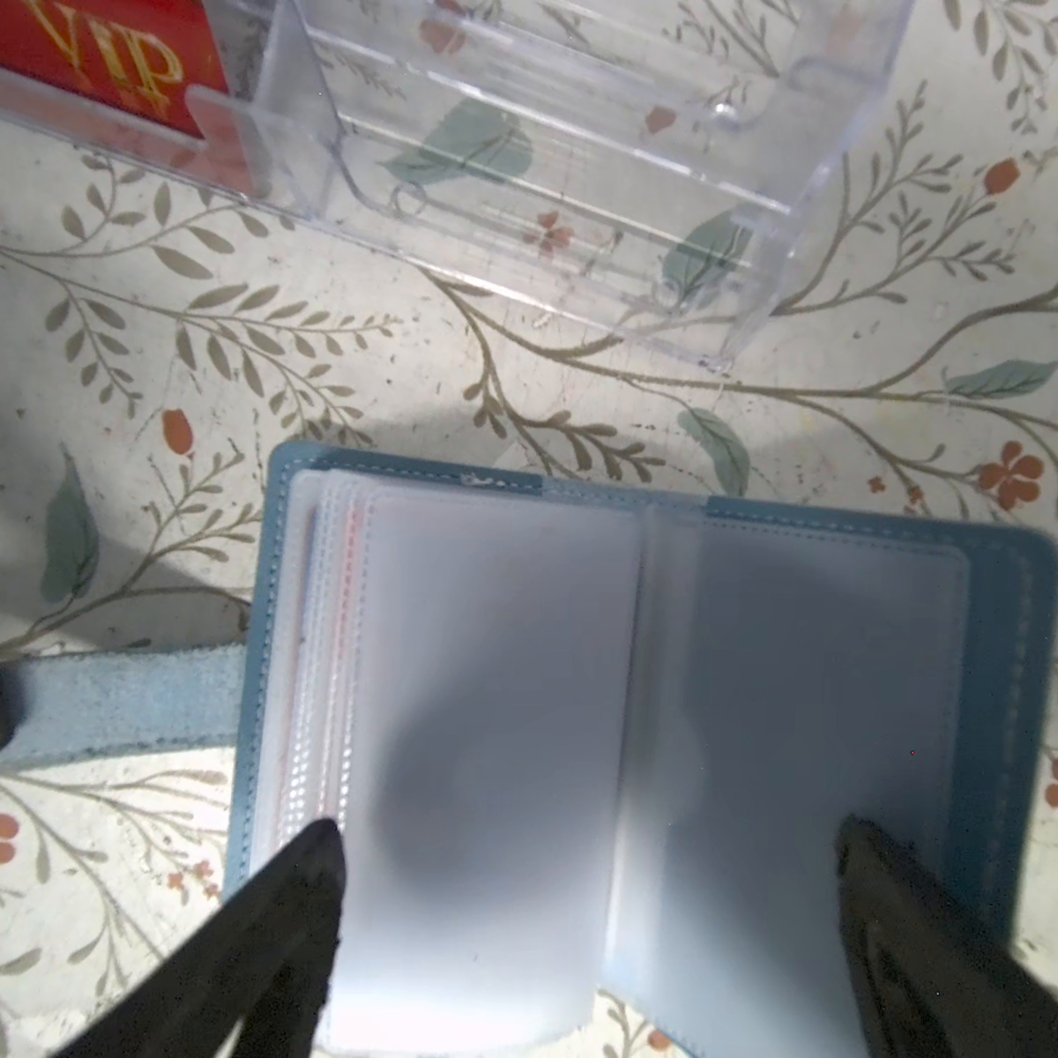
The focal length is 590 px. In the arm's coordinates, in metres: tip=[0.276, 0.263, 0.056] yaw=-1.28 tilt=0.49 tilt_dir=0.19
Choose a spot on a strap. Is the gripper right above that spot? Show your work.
Strap: pixel (130, 706)
Spot straight below the gripper: (583, 792)
Error right in the picture ≈ -0.088 m
Error up in the picture ≈ 0.016 m
Picture right, in the arm's axes = (cos(yaw), sin(yaw)) = (cos(-1.28), sin(-1.28)) = (0.287, -0.958)
Picture up, in the arm's axes = (-sin(yaw), cos(yaw)) = (0.958, 0.287)
Move = error right × picture right + error up × picture up = -0.088 × (0.287, -0.958) + 0.016 × (0.958, 0.287) = (-0.010, 0.089) m
Goal = tip + move = (0.276, 0.263) + (-0.010, 0.089) = (0.266, 0.352) m
Length of the move = √((-0.010)² + 0.089²) = 0.090 m
Lined up (within 0.02 m)? 0.090 ≥ 0.02, so no
